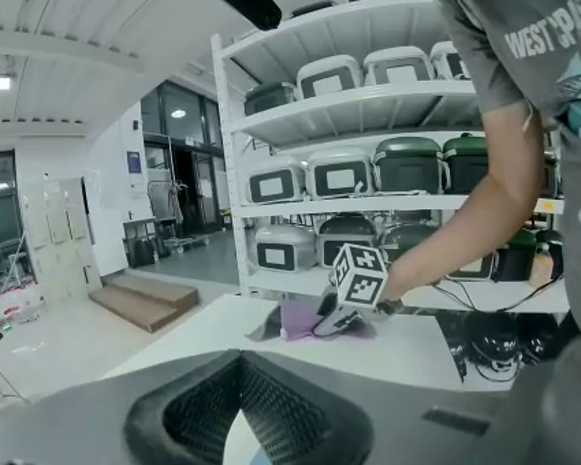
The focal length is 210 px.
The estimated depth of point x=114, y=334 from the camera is 1.36 metres.
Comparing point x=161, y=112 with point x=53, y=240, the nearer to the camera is point x=53, y=240.
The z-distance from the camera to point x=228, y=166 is 0.96 metres.
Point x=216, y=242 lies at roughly 4.32 metres from the camera.
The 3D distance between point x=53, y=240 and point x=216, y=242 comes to 3.09 metres.
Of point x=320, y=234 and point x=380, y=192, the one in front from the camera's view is point x=380, y=192.
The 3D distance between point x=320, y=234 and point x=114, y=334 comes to 2.07 metres.
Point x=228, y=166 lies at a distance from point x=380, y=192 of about 0.71 metres.
